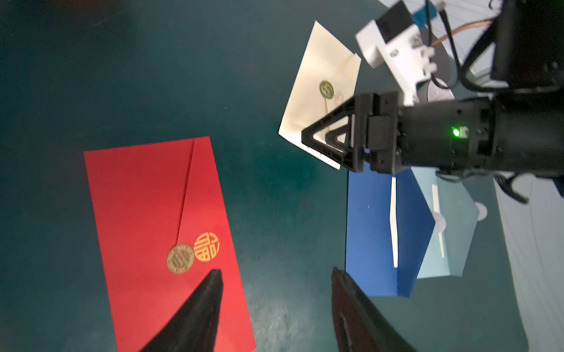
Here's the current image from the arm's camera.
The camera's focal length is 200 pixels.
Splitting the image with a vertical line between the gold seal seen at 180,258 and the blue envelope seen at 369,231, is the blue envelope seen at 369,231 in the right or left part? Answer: right
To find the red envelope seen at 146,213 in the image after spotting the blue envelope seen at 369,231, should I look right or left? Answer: left
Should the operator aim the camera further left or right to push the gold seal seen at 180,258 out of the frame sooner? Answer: right
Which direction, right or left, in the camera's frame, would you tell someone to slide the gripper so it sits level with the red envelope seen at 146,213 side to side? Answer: left
